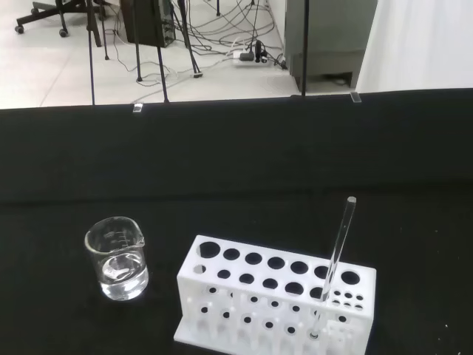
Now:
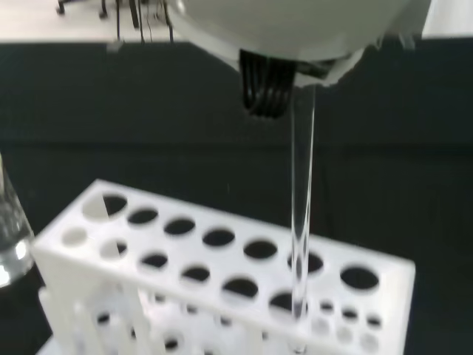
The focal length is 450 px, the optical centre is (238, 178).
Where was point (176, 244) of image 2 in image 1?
[255, 268]
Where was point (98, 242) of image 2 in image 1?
[213, 271]
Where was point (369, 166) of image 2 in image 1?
[341, 200]
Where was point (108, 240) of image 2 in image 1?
[218, 269]
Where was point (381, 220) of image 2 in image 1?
[352, 238]
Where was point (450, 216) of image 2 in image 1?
[392, 231]
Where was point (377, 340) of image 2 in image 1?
[362, 306]
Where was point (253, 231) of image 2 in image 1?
[293, 257]
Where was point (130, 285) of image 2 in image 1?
[237, 292]
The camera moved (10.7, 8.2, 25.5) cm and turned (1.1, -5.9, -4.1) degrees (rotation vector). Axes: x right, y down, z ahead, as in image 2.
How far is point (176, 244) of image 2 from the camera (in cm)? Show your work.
In image 1: (255, 268)
Lens distortion: small
Without the rotation = (255, 268) rotated by (-1.1, 5.9, 4.1) degrees = (295, 281)
Disparity in x = 295 - 176 = 119 px
Pixels from centre = 295 - 238 = 57 px
Depth = (focal length · move right - pixels from centre · move ahead) / disparity = (450 · 10.7 - 57 · 25.5) / 119 = (4815 - 1453.5) / 119 = 3361.5 / 119 = 28.2 cm
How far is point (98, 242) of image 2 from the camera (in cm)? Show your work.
In image 1: (213, 271)
Lens distortion: small
Without the rotation = (213, 271) rotated by (-1.1, 5.9, 4.1) degrees = (252, 280)
Disparity in x = 252 - 98 = 154 px
Pixels from centre = 252 - 238 = 14 px
Depth = (focal length · move right - pixels from centre · move ahead) / disparity = (450 · 10.7 - 14 · 25.5) / 154 = (4815 - 357) / 154 = 4458 / 154 = 28.9 cm
